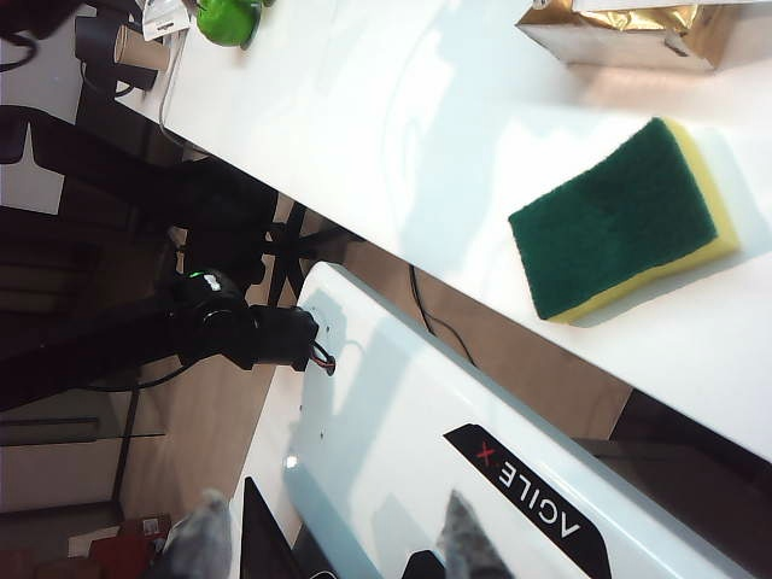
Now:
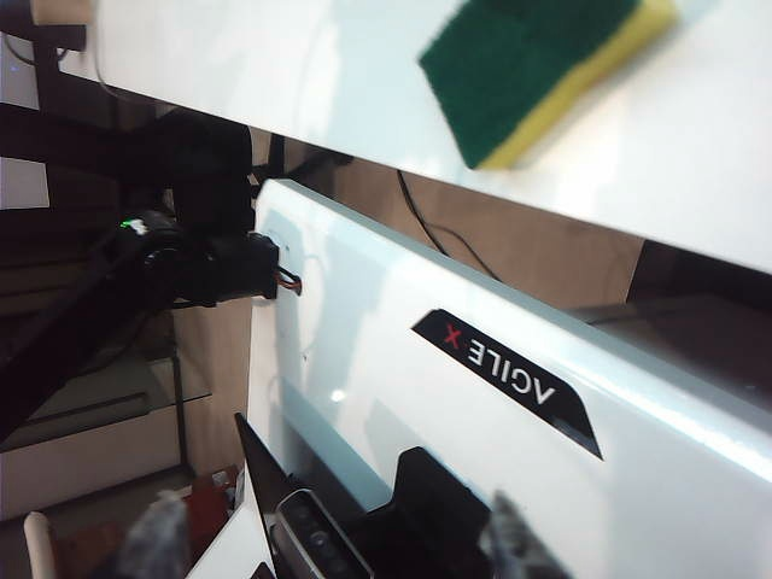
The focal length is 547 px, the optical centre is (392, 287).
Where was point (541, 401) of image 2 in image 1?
[564, 534]
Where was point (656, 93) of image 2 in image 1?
[713, 301]
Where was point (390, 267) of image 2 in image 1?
[431, 372]
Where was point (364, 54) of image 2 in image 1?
[449, 189]
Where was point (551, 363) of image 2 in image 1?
[581, 502]
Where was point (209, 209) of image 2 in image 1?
[221, 255]
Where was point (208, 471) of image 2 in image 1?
[138, 514]
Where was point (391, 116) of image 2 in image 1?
[464, 246]
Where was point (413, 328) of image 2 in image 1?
[445, 436]
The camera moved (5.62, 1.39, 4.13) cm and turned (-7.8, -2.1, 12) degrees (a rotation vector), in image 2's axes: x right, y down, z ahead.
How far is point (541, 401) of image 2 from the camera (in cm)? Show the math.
In image 1: (564, 534)
Lens distortion: small
With the camera's turn undone = (564, 534) rotated by (7.8, 2.1, -12) degrees = (617, 411)
Disparity in x = 617 − 541 = 76 px
Pixels from centre = 617 − 392 = 225 px
Depth = (focal length × move right − pixels from centre × move ahead) ÷ disparity = (547 × 5.62 − 225 × 4.13) ÷ 76 = (3074.14 − 929.25) ÷ 76 = 2144.89 ÷ 76 = 28.2 cm
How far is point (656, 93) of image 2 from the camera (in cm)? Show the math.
In image 1: (713, 301)
Lens distortion: small
With the camera's turn undone = (713, 301) rotated by (7.8, 2.1, -12) degrees = (733, 154)
Disparity in x = 733 − 656 = 77 px
Pixels from centre = 733 − 392 = 341 px
Depth = (focal length × move right − pixels from centre × move ahead) ÷ disparity = (547 × 5.62 − 341 × 4.13) ÷ 77 = (3074.14 − 1408.33) ÷ 77 = 1665.81 ÷ 77 = 21.6 cm
